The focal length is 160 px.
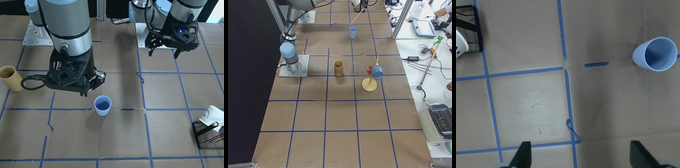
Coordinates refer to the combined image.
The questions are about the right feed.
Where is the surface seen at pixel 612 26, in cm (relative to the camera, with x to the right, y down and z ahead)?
(12.4, -16.5, 46.8)

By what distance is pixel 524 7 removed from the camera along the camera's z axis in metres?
0.461

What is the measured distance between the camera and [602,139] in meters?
0.516

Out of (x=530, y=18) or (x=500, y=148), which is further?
(x=500, y=148)

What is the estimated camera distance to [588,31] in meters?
0.470

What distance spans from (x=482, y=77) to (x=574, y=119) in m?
0.310

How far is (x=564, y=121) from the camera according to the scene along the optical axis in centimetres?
50.9

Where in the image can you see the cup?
(656, 53)

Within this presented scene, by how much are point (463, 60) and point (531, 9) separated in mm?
253

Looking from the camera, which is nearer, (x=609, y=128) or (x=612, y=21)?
(x=612, y=21)

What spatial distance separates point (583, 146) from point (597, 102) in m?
0.149

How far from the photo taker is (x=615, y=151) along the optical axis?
1.710 feet

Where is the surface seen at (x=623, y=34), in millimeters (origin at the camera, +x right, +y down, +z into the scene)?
(158, -141, 471)

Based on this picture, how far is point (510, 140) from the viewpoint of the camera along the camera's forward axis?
51.8cm

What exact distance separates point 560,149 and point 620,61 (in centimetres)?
33.6

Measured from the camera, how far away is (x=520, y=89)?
495 mm

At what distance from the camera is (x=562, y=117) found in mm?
507

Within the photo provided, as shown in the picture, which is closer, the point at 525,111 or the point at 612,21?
the point at 612,21
